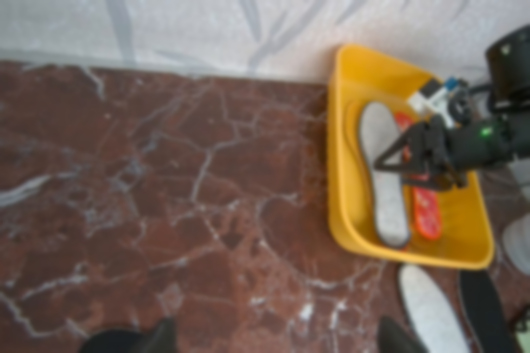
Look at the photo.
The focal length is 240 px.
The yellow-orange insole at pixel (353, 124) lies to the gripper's right.
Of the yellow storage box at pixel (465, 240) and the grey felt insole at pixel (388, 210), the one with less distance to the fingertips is the grey felt insole.
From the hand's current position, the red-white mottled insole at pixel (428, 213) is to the right.
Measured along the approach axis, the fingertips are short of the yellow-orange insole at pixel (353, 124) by 364 millimeters.
